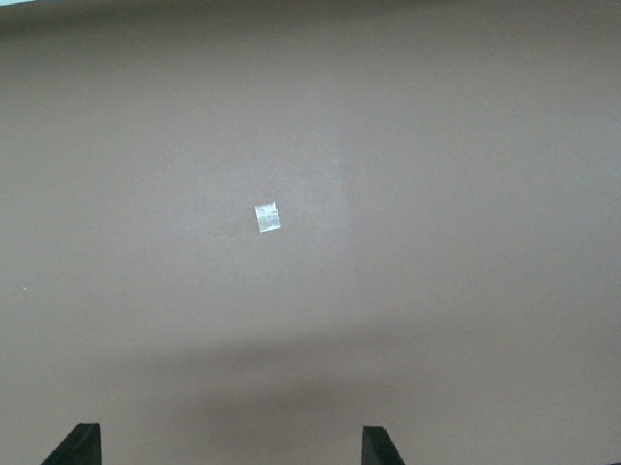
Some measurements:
Which way is the small pale scrap @ x=266, y=216, left or right of the gripper jaws? Answer: right
